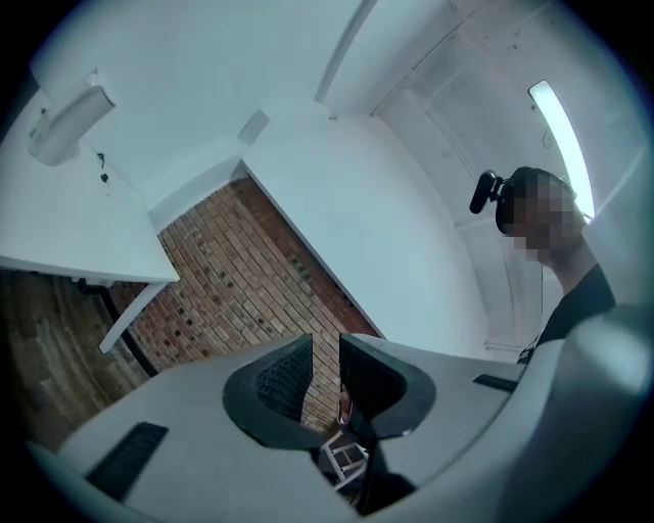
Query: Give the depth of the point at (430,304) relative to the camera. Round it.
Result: Looking through the camera, the point at (430,304) is about 120 cm away.
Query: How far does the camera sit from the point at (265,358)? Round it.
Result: The point at (265,358) sits 7 cm from the camera.
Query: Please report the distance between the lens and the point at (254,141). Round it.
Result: The point at (254,141) is at a depth of 75 cm.
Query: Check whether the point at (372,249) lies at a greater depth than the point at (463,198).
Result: nope
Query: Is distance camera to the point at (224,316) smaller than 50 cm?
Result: nope
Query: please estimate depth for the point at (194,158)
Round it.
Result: Along the camera's viewing axis, the point at (194,158) is 65 cm out.
